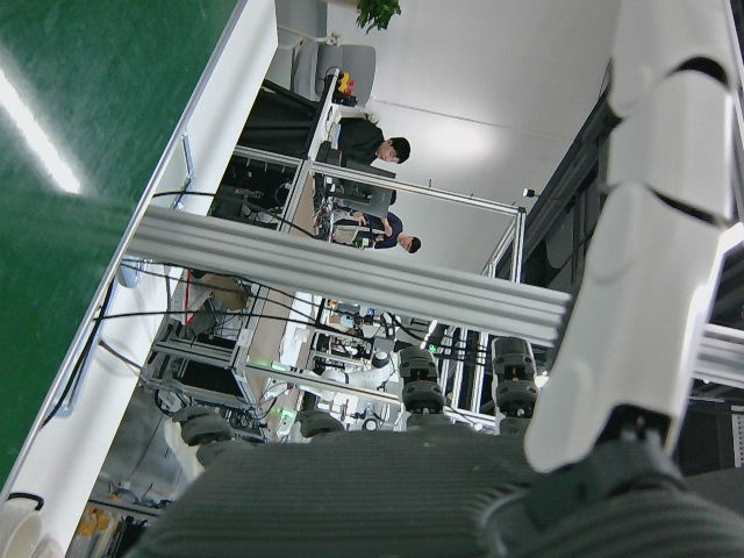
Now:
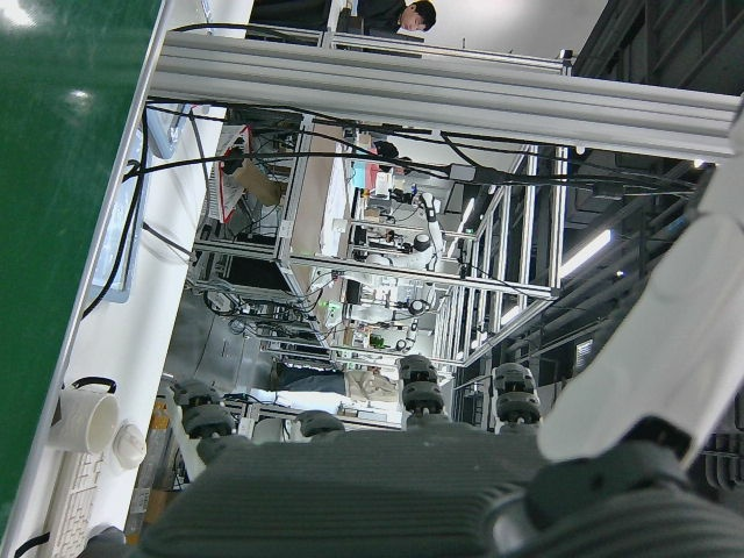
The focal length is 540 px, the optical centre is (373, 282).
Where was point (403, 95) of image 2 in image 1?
[340, 278]
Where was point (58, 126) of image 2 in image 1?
[36, 325]
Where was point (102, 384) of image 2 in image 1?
[31, 499]
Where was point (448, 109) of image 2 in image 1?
[375, 294]
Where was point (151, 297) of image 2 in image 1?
[97, 409]
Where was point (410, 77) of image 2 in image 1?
[347, 264]
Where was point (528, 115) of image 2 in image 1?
[441, 305]
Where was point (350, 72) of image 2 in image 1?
[297, 254]
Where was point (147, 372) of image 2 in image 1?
[78, 486]
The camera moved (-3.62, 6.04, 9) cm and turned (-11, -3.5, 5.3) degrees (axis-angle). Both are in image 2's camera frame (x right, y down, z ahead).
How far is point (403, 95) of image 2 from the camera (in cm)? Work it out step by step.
In image 1: (340, 278)
Lens distortion: small
Without the rotation = (340, 278) rotated by (11, 3.5, -5.3) degrees = (368, 175)
Disparity in y = 175 - 95 = 80 px
Pixels from centre = 175 - 282 = -107 px
Depth = (focal length * move down - pixels from centre * move ahead) / disparity = (540 * 6.04 - (-107) * 9) / 80 = (3261.6 - (-963)) / 80 = 4224.6 / 80 = 52.8 cm
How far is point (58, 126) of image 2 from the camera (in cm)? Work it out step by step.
In image 1: (36, 325)
Lens distortion: small
Without the rotation = (36, 325) rotated by (11, 3.5, -5.3) degrees = (81, 250)
Disparity in y = 250 - 126 = 124 px
Pixels from centre = 250 - 282 = -32 px
Depth = (focal length * move down - pixels from centre * move ahead) / disparity = (540 * 6.04 - (-32) * 9) / 124 = (3261.6 - (-288)) / 124 = 3549.6 / 124 = 28.6 cm
